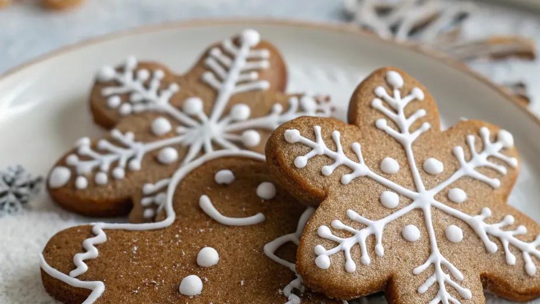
What's the camera's distance to the large snowflake cookie @ (411, 211) in millimetres?

414

How wide does the hand have to open to take the large snowflake cookie @ (411, 211) in millimetres?

80

